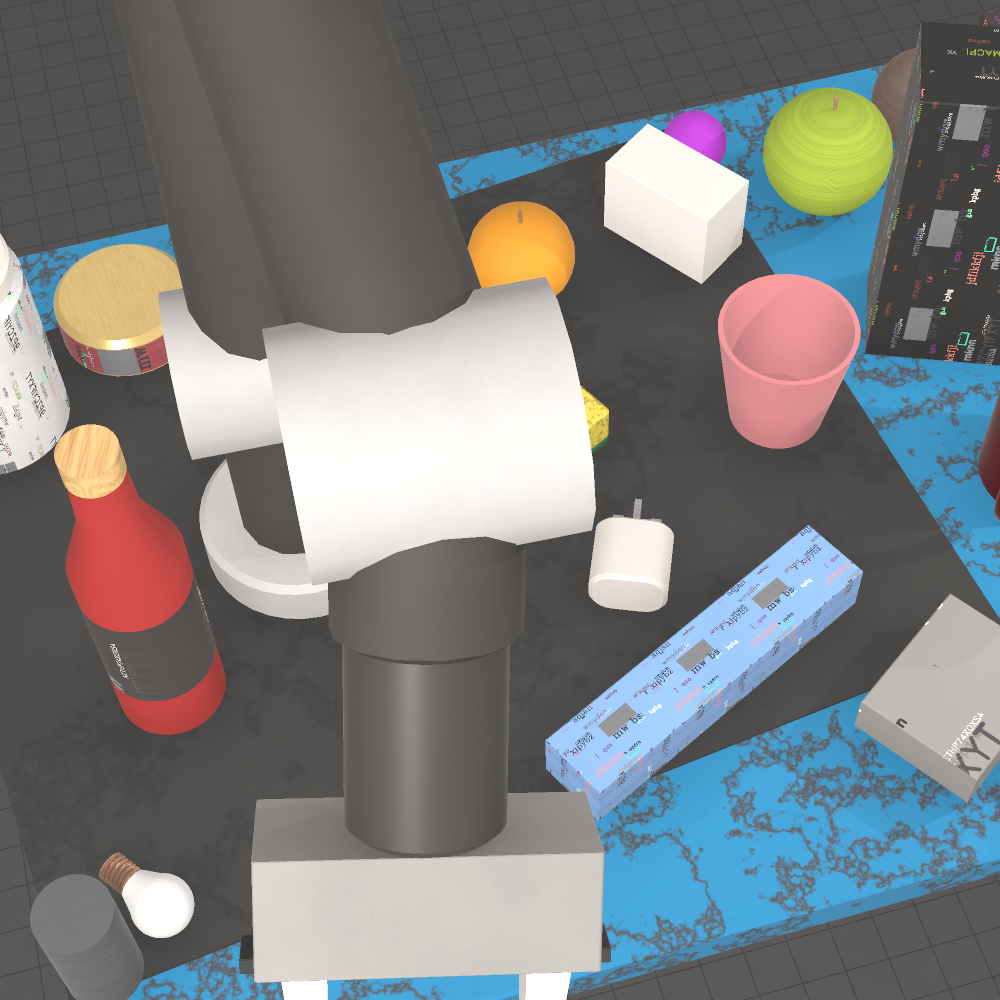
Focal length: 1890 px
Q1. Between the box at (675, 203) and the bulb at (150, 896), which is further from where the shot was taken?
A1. the box

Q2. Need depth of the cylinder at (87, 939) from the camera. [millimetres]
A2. approximately 898 mm

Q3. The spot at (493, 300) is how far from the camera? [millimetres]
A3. approximately 615 mm

